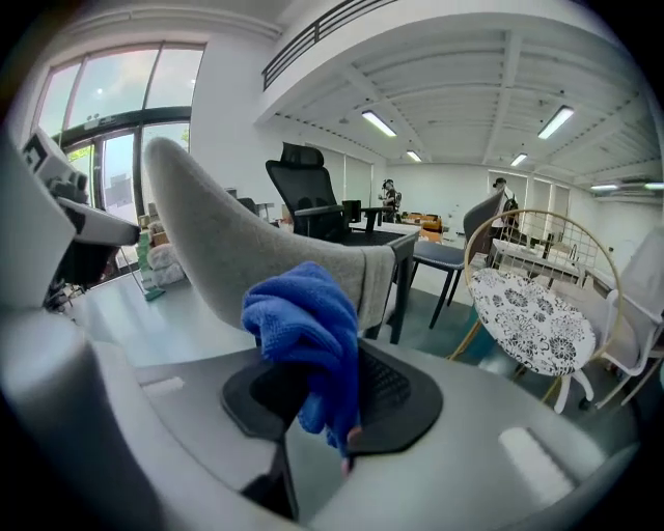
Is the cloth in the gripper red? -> No, it's blue.
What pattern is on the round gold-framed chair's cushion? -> Black flowers on white.
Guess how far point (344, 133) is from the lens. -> 134.5 in
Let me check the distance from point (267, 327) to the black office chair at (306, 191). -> 40.3 in
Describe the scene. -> A gripper holds a piece of cloth in a large, bright room with white walls and tall windows. Several chairs of different styles stand around, and there is an upper level with a railing. Long ceiling lights are on, and more furniture and equipment can be seen in the background.
